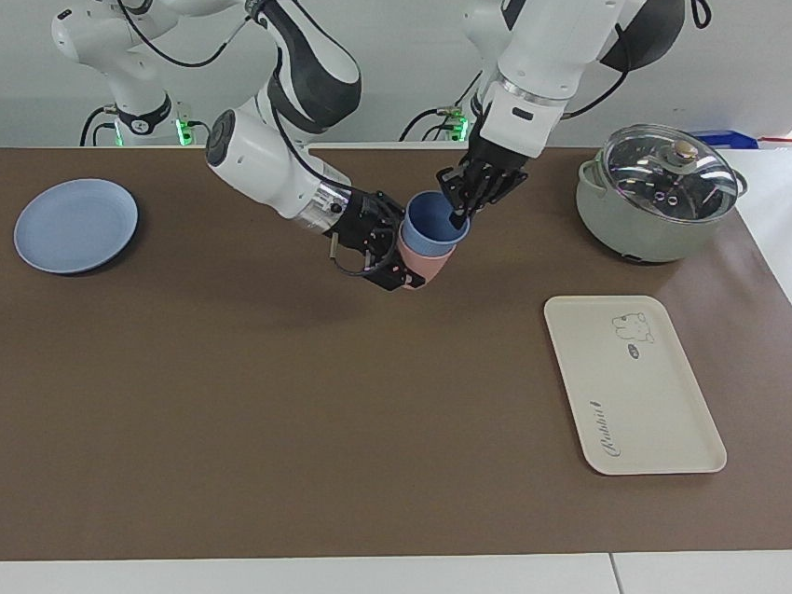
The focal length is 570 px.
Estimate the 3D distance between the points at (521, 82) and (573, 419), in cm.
56.6
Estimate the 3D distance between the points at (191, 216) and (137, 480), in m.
0.50
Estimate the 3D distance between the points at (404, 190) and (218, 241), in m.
0.40
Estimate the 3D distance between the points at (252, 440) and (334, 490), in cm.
14.6
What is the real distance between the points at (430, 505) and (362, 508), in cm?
9.7
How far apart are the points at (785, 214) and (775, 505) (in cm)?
62.6
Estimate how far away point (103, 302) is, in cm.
101.1
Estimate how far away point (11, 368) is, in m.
0.93
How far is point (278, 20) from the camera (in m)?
0.67
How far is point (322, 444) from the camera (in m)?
0.87
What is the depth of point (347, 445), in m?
0.87
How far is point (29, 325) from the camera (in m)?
0.98
